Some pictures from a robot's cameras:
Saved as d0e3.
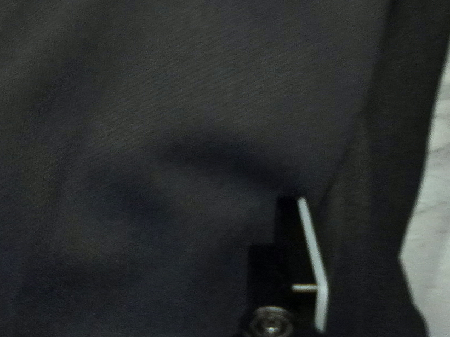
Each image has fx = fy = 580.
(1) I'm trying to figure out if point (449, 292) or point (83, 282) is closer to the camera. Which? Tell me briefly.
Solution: Point (83, 282), I think.
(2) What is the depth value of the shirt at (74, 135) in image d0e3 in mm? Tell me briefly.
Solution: Close to 148 mm.
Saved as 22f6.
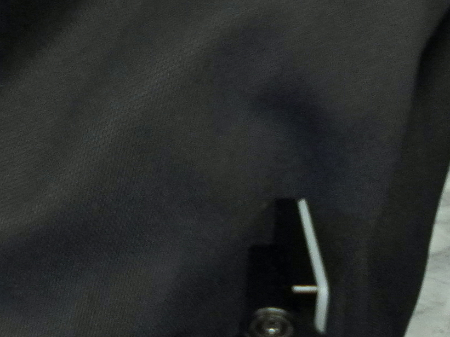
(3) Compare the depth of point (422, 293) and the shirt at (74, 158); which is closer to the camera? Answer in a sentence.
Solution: The shirt at (74, 158) is the nearer one.
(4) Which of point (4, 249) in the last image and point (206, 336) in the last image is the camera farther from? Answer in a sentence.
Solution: My answer is point (206, 336) in the last image.
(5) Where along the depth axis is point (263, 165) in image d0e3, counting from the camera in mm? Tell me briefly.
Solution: Around 158 mm.
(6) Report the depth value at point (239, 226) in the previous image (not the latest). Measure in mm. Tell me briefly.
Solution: Approximately 161 mm.
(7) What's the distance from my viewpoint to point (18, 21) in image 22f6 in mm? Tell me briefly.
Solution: Roughly 139 mm.
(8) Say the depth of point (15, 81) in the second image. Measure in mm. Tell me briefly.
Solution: Estimated at 142 mm.
